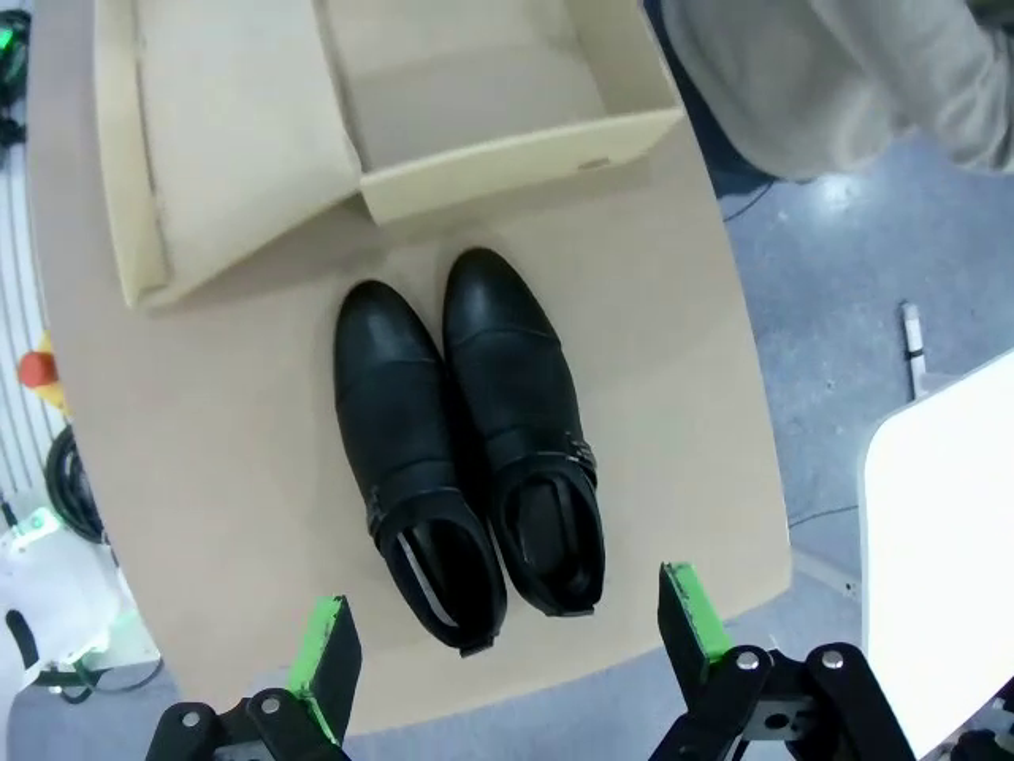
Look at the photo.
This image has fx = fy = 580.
<question>is a 10 cm opening between the fingers wide enough for the black shoe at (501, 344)? (Y/N)</question>
<answer>Y</answer>
<question>On the screen, to get to the black shoe, which vertical direction does the box at (385, 102) need to take?</question>
<answer>down</answer>
